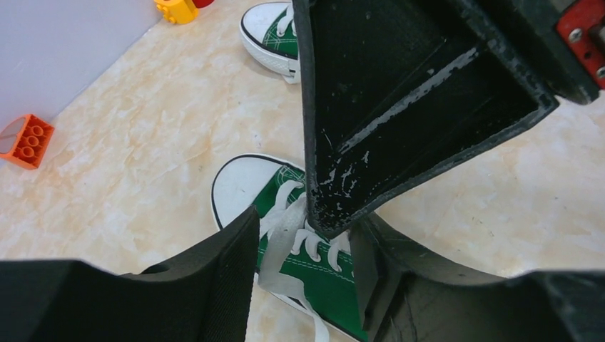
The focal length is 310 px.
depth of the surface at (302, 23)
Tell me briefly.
About 7.4 cm.
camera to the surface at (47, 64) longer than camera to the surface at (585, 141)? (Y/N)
Y.
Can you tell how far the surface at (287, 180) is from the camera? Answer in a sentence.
Its depth is about 23.3 cm.
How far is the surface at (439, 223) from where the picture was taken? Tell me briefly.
About 23.8 cm from the camera.
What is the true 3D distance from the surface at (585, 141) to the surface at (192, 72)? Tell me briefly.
Straight line: 41.2 cm.
